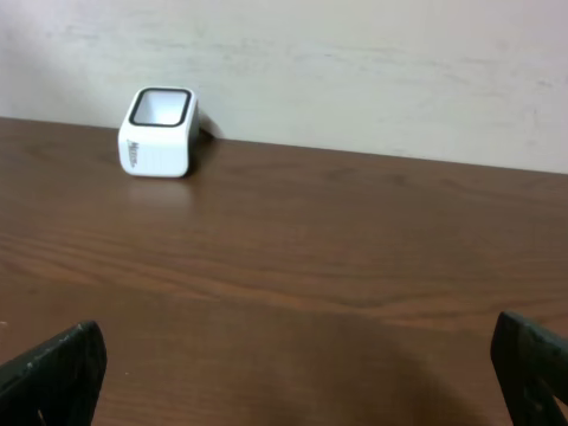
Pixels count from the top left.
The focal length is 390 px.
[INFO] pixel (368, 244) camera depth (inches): 16.1
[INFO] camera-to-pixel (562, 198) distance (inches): 20.2
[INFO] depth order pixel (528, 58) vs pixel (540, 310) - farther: pixel (528, 58)
